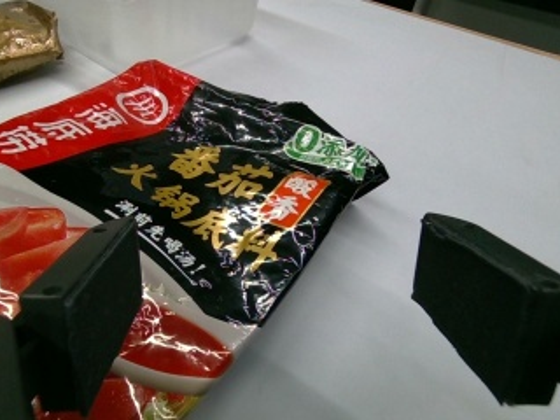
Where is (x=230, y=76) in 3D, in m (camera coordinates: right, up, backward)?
(-0.036, 0.096, -0.270)

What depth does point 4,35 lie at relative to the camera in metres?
0.220

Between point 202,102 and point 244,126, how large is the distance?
0.091 ft

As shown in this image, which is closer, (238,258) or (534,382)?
(534,382)

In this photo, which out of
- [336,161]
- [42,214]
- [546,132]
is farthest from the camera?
[546,132]

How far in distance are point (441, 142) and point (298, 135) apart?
0.121 meters

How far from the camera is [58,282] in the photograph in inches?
2.42

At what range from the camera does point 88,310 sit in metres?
0.064

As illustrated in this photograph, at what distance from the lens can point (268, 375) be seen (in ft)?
0.438

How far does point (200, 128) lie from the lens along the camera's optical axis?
0.182m

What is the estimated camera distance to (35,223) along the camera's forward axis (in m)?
0.113

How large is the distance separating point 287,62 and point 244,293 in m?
0.227

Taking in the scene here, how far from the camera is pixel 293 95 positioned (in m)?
0.265

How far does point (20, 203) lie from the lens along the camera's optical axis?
0.381 ft

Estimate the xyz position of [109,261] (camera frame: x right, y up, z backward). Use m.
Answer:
(-0.034, -0.010, -0.072)

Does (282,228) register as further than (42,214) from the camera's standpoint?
Yes

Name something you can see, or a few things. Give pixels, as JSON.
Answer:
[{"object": "red bag", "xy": [140, 217]}]

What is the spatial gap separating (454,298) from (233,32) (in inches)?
10.55
